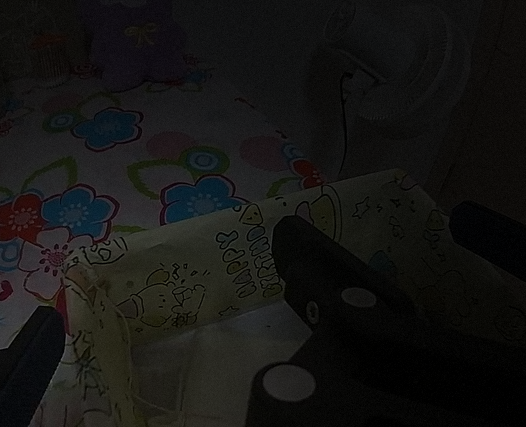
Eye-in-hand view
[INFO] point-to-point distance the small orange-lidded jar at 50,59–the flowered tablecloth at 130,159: 241 mm
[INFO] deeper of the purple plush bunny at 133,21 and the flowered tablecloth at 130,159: the purple plush bunny
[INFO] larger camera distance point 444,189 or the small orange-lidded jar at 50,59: point 444,189
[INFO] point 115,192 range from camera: 326 mm
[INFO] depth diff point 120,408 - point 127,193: -201 mm
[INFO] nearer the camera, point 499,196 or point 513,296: point 513,296
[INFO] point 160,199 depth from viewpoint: 326 mm
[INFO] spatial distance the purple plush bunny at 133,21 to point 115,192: 260 mm
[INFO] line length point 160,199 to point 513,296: 277 mm
